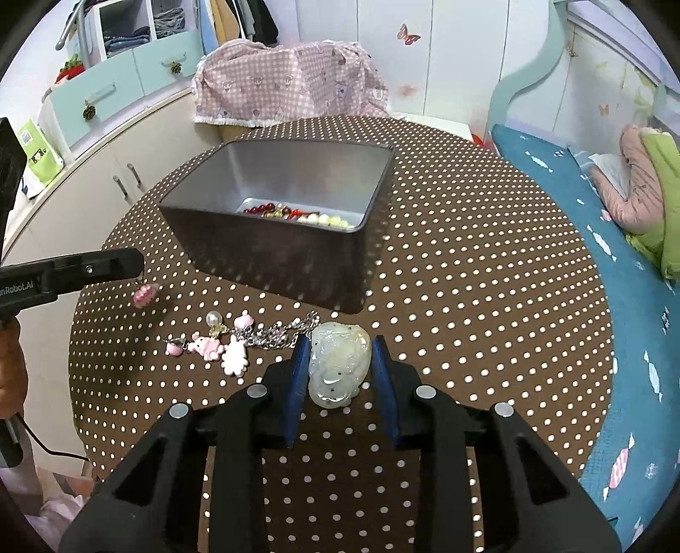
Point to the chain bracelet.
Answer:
(272, 336)

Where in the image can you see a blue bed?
(616,319)

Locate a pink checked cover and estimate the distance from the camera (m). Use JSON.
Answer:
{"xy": [289, 89], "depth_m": 0.711}

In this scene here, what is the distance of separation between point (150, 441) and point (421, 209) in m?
0.24

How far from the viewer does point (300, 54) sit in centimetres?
64.6

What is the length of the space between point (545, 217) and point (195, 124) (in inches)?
46.52

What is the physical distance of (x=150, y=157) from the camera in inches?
27.58

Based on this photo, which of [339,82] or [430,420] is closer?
[430,420]

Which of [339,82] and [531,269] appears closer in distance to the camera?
[531,269]

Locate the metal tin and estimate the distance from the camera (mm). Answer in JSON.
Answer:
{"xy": [272, 255], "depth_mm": 141}

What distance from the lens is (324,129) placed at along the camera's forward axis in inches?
14.01

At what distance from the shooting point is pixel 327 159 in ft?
0.61

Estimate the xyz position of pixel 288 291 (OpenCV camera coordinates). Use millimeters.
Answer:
(-33, 9, 168)

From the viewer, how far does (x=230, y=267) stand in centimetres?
17.0

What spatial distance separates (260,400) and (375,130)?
15.15 inches

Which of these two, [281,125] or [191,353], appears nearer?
[191,353]

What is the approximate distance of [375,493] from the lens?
0.320 ft

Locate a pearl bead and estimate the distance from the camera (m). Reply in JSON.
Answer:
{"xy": [215, 318], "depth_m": 0.156}

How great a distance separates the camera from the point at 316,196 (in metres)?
0.22

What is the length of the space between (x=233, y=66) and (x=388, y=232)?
1.00 m

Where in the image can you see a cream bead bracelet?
[325, 220]

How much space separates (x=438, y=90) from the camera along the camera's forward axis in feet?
3.65

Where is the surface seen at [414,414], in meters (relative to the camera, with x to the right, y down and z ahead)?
(0.023, 0.041, 0.069)
